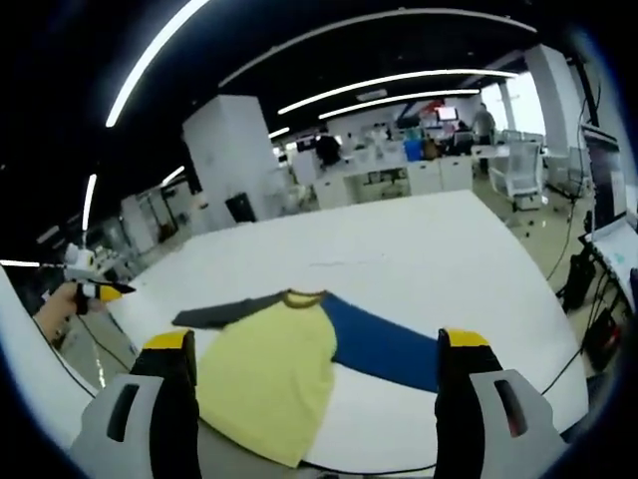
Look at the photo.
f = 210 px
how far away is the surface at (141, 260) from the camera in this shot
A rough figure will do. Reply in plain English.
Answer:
About 483 cm.
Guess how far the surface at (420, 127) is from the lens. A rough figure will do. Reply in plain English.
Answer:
492 cm, roughly.
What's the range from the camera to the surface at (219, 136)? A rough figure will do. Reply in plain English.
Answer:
The camera is 273 cm from the surface at (219, 136).
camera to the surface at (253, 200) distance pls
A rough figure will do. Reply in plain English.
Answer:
Estimated at 307 cm.
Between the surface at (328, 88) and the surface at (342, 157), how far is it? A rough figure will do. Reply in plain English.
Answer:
Roughly 180 cm.
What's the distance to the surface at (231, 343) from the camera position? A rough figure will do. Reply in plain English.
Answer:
Close to 47 cm.
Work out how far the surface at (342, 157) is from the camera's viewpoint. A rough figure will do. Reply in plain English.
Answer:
Somewhere near 494 cm.
